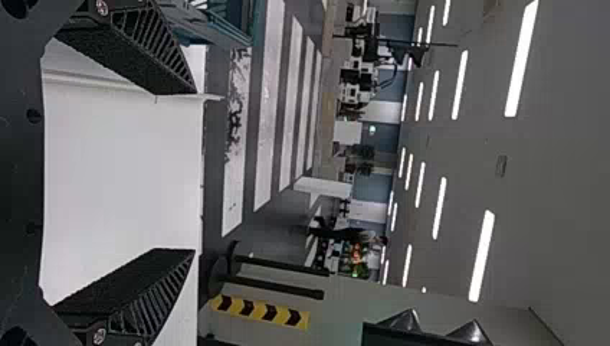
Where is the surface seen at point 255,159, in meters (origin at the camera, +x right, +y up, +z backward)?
(-0.498, 0.123, -3.131)

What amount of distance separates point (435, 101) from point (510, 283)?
573.6 cm

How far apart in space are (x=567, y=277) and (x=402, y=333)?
168.2 cm

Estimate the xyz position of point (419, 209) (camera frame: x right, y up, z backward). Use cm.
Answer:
(300.9, -100.7, -821.5)

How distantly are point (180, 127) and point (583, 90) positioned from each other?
10.272 ft

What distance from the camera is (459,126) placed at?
5.65 m

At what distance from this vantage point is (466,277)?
4.33 meters

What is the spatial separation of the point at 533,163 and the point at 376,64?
25.486 ft

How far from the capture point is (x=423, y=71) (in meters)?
10.01

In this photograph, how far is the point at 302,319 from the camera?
239.0cm

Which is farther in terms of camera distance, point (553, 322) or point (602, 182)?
point (553, 322)

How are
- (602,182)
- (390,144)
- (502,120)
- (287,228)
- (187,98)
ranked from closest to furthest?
(187,98)
(602,182)
(502,120)
(287,228)
(390,144)

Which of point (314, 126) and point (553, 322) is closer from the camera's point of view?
point (553, 322)

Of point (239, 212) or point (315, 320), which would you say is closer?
point (315, 320)

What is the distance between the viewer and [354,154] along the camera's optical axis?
45.717 feet

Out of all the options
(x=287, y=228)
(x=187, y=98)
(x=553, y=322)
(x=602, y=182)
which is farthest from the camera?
(x=287, y=228)

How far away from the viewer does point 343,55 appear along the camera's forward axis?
6.58 meters

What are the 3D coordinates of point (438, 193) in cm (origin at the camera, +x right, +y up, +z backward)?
(279.8, -47.0, -655.8)

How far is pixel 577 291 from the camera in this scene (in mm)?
2236

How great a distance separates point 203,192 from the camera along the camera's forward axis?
2.19 m

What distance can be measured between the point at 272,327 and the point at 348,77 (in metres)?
7.84

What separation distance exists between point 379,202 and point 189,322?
546.65 inches

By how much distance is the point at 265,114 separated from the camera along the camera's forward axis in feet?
10.70
